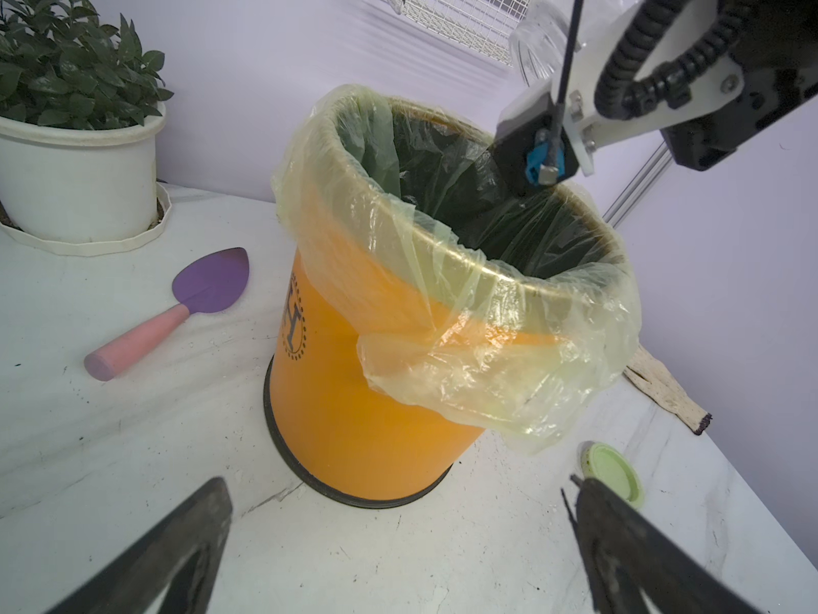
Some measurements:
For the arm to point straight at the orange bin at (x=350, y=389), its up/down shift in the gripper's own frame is 6cm down.
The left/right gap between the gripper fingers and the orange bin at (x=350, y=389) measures 4cm left.
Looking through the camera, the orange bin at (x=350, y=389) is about 23cm away.
